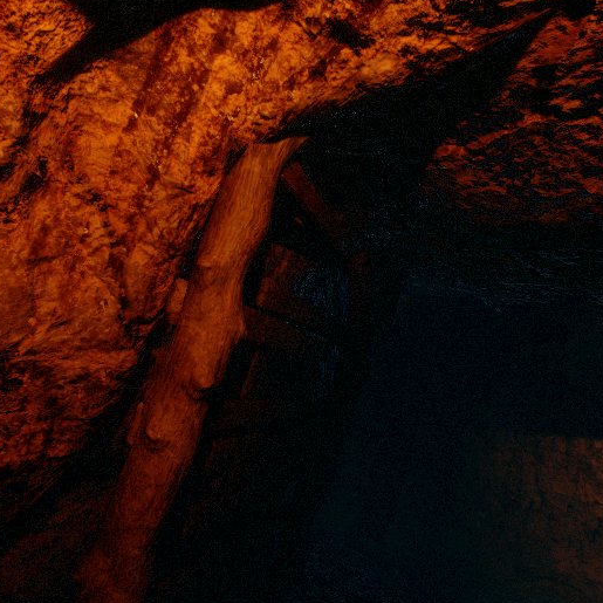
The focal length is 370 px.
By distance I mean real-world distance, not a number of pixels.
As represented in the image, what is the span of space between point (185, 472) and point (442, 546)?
513cm

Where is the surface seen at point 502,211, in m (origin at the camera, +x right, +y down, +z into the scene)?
(1.61, -0.71, 3.02)

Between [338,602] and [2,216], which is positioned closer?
[2,216]

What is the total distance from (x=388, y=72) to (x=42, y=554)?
368 cm

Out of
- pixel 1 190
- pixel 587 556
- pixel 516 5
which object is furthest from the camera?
pixel 587 556

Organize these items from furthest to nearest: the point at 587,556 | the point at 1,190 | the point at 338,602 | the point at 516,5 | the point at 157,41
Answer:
the point at 587,556
the point at 338,602
the point at 157,41
the point at 516,5
the point at 1,190

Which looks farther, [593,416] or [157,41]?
[593,416]

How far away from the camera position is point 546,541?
513 centimetres

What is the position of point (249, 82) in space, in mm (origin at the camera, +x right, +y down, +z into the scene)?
(-244, -1038, 1865)

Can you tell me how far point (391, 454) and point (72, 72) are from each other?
6432 mm

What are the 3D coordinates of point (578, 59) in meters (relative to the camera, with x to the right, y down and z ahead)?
(1.28, -1.11, 1.79)

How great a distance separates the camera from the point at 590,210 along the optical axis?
2.57 metres

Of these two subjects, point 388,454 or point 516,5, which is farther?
point 388,454

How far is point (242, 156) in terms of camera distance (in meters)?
2.08

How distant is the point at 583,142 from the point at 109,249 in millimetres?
2702

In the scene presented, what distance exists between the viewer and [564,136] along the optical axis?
2.23 metres

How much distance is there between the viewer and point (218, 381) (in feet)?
6.72

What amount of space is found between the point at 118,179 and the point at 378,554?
21.8ft

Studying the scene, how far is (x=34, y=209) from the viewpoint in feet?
5.41

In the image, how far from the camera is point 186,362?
1952 millimetres

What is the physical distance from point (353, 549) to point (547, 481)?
127 inches

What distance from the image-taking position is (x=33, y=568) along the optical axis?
2.49 meters

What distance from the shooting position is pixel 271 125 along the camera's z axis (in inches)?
78.8
